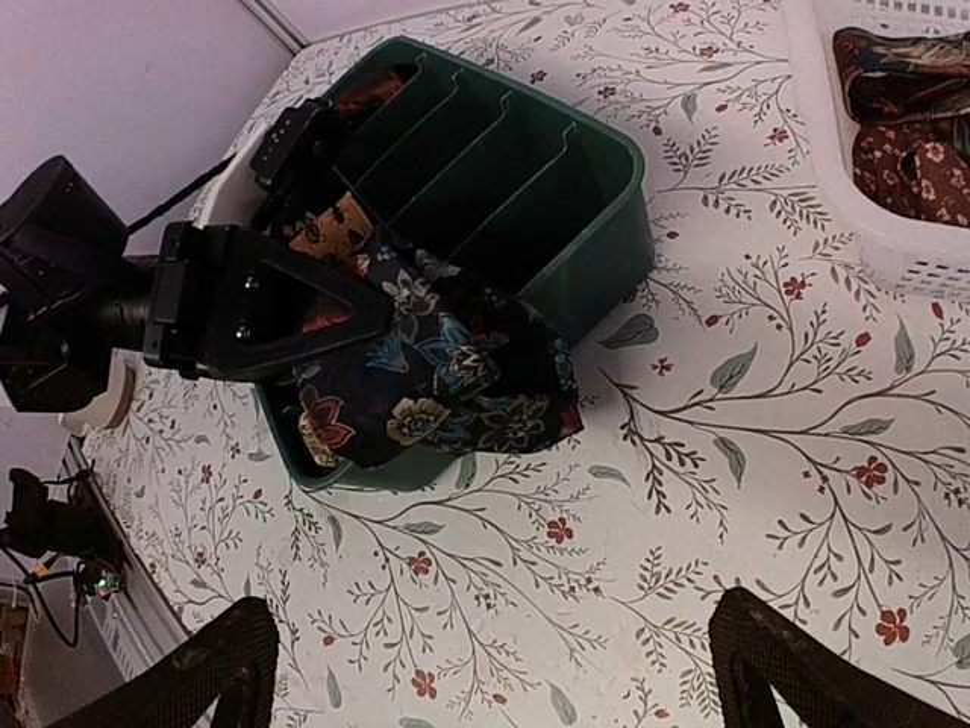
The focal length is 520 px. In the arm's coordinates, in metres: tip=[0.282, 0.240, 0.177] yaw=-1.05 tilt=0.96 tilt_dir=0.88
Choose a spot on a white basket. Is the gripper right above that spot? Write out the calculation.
White basket: pixel (911, 257)
Spot straight below the gripper: (647, 592)
Error right in the picture ≈ 0.129 m
Error up in the picture ≈ 0.093 m
Picture right, in the arm's axes = (cos(yaw), sin(yaw)) = (cos(-1.05), sin(-1.05)) = (0.498, -0.867)
Picture up, in the arm's axes = (-sin(yaw), cos(yaw)) = (0.867, 0.498)
Move = error right · picture right + error up · picture up = 0.129 · (0.498, -0.867) + 0.093 · (0.867, 0.498) = (0.145, -0.066) m
New position = tip + move = (0.282, 0.240) + (0.145, -0.066) = (0.427, 0.174) m
Distance to move = √(0.145² + (-0.066)²) = 0.159 m
Lined up (within 0.02 m)? 0.159 ≥ 0.02, so no
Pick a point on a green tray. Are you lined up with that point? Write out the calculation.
Green tray: pixel (534, 182)
Spot straight below the gripper: (647, 592)
Error right in the picture ≈ -0.017 m
Error up in the picture ≈ 0.202 m
Picture right, in the arm's axes = (cos(yaw), sin(yaw)) = (cos(-1.05), sin(-1.05)) = (0.498, -0.867)
Picture up, in the arm's axes = (-sin(yaw), cos(yaw)) = (0.867, 0.498)
Move = error right · picture right + error up · picture up = -0.017 · (0.498, -0.867) + 0.202 · (0.867, 0.498) = (0.167, 0.115) m
New position = tip + move = (0.282, 0.240) + (0.167, 0.115) = (0.449, 0.355) m
Distance to move = √(0.167² + 0.115²) = 0.203 m
Lined up (within 0.02 m)? 0.203 ≥ 0.02, so no
